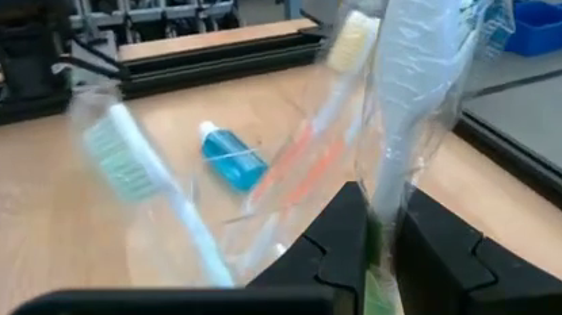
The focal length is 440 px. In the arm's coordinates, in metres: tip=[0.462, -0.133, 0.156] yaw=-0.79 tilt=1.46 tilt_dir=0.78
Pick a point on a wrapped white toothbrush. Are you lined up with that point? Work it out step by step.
Wrapped white toothbrush: pixel (419, 39)
Going straight down, the gripper lands at: (376, 198)
Gap right in the image ≈ 0.006 m
Gap up in the image ≈ -0.005 m, ignoring height (the point only appears above the landing spot because of the viewpoint)
Image right, in the arm's axes = (cos(yaw), sin(yaw)) = (cos(-0.79), sin(-0.79)) = (0.704, -0.710)
Image up, in the arm's axes = (-sin(yaw), cos(yaw)) = (0.710, 0.704)
Move = gap right × image right + gap up × image up = 0.006 × (0.704, -0.710) + (-0.005) × (0.710, 0.704) = (0.001, -0.008) m
Goal = tip + move = (0.462, -0.133) + (0.001, -0.008) = (0.463, -0.141) m
Length of the move = √(0.001² + (-0.008)²) = 0.008 m
Lined up (within 0.02 m)? 0.008 < 0.02, so yes
